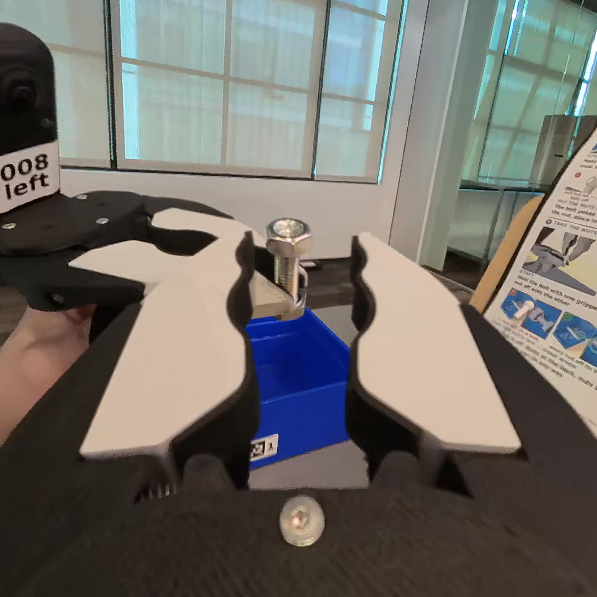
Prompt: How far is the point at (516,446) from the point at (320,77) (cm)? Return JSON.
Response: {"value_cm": 339.1}

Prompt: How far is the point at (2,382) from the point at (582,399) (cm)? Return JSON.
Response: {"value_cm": 44.9}

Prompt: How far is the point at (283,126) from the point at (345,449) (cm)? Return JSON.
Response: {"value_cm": 291.0}

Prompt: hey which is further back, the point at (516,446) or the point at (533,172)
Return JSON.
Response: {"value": "point at (533,172)"}

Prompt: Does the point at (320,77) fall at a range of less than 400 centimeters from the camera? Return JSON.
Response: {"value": true}

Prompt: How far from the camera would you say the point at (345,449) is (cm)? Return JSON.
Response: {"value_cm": 50.8}

